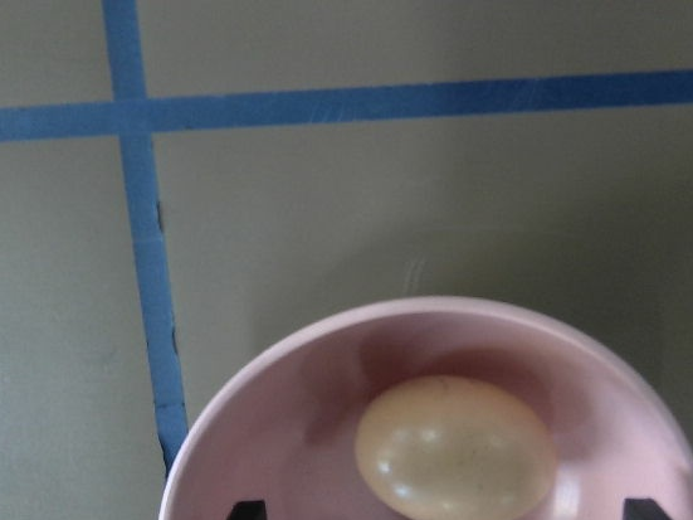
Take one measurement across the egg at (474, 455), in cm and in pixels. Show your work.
Real size: about 5.7 cm
Opposite edges: (357, 436), (555, 469)
Apparent size = sqrt((555 - 357)^2 + (469 - 436)^2) = 201 px
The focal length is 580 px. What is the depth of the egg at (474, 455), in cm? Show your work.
Distance = focal length * real size / apparent size = 580 * 5.7 / 201 = 16.4 cm
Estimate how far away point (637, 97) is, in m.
0.17
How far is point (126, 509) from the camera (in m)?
0.20
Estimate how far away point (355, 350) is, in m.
0.16
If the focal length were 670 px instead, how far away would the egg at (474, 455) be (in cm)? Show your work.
Distance = focal length * real size / apparent size = 670 * 5.7 / 201 = 19.0 cm
